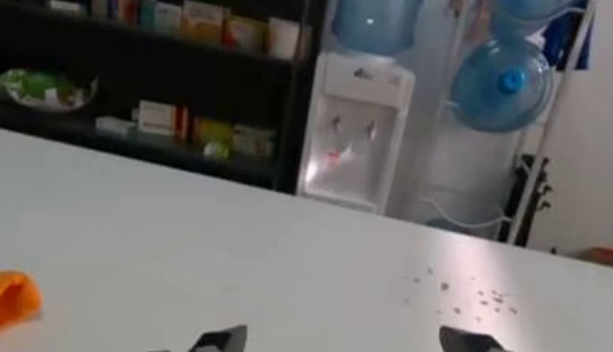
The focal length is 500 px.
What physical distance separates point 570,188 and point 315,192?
1004 millimetres

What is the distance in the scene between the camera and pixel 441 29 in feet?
5.60

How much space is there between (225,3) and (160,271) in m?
1.61

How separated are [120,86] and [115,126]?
8.97 inches

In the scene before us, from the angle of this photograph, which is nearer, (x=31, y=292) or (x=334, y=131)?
(x=31, y=292)

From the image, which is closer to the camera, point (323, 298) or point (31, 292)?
point (31, 292)

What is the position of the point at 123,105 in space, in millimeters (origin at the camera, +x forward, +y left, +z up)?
(2059, 731, 279)

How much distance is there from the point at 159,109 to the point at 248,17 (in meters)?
0.48

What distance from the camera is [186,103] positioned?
2.01 m

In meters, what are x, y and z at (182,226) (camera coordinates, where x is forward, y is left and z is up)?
(0.536, 0.132, -0.055)

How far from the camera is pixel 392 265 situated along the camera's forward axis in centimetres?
53.2

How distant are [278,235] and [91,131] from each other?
1502mm

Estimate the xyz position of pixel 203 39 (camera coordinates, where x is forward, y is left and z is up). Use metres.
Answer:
(1.832, 0.363, 0.479)

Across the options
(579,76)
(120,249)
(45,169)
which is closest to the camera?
(120,249)

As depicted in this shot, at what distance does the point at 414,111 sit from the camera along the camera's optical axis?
70.05 inches

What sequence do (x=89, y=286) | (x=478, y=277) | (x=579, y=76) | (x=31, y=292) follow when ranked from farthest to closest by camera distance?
(x=579, y=76) > (x=478, y=277) > (x=89, y=286) > (x=31, y=292)

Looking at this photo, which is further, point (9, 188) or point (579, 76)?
point (579, 76)

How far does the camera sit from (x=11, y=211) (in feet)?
1.67

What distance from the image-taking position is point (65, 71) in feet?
6.76

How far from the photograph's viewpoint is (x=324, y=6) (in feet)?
5.85

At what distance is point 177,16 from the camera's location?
72.52 inches

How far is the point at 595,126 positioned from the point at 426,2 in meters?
0.77

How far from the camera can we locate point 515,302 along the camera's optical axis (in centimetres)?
49.8
